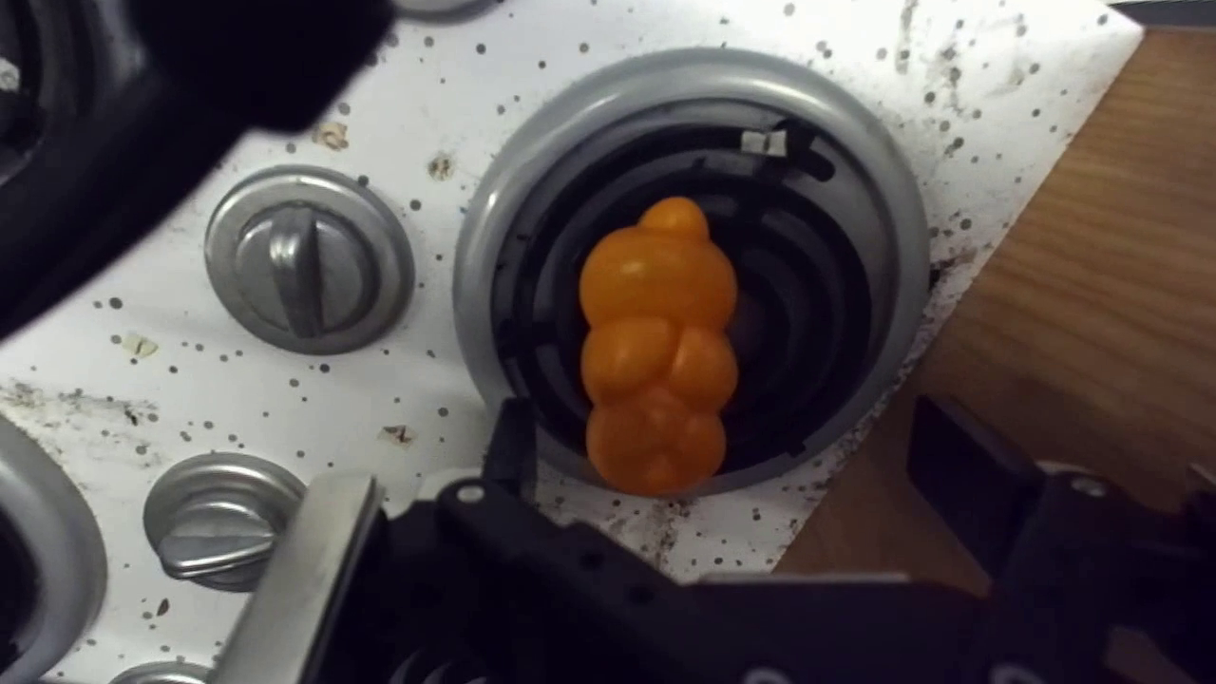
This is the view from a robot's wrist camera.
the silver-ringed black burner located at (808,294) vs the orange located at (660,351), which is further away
the silver-ringed black burner
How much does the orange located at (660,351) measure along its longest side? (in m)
0.075 m
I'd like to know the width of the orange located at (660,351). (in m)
0.037 m
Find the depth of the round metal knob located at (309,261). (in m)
0.182 m
